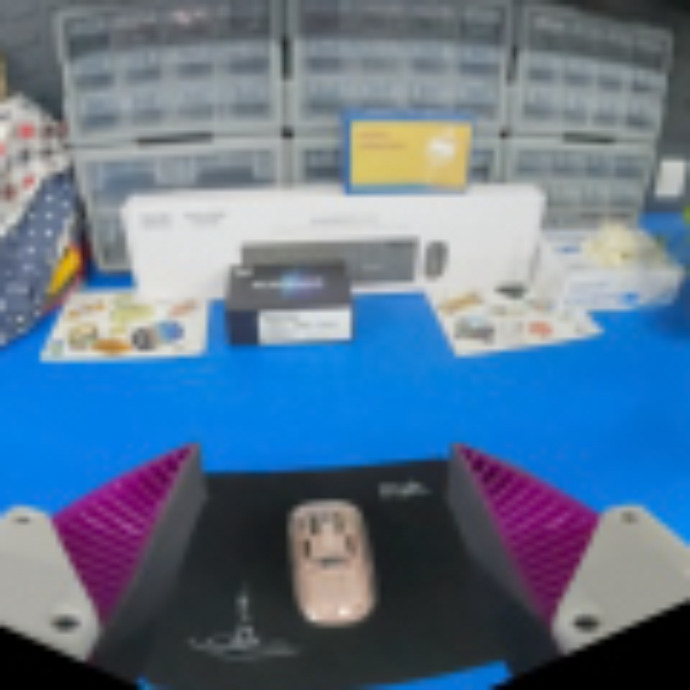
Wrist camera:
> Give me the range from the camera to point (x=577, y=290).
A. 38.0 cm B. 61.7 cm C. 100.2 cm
B. 61.7 cm
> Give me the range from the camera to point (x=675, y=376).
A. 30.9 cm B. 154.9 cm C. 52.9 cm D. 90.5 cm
C. 52.9 cm
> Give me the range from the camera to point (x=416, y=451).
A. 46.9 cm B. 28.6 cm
A. 46.9 cm
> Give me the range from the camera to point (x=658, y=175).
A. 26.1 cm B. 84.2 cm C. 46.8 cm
B. 84.2 cm
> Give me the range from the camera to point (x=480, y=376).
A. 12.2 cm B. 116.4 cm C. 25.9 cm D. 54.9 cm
D. 54.9 cm
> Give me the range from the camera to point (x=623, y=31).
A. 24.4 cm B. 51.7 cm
B. 51.7 cm
